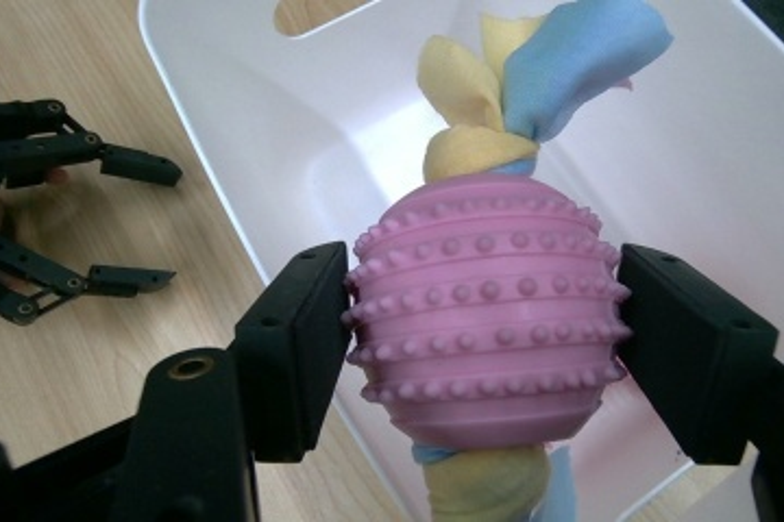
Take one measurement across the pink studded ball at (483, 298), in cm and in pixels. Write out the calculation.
Physical size ≈ 4.8 cm
Edges: (477, 174), (492, 446)
Size in pixels = sqrt((492 - 477)^2 + (446 - 174)^2) = 272 px
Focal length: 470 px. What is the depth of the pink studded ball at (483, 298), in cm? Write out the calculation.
Distance from the camera = focal length * physical size / size in pixels = 470 * 4.8 / 272 = 8.3 cm
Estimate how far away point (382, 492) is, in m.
0.253
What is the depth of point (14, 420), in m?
0.260
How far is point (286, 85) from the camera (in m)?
0.245
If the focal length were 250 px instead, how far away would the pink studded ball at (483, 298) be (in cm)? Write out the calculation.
Distance from the camera = focal length * physical size / size in pixels = 250 * 4.8 / 272 = 4.4 cm
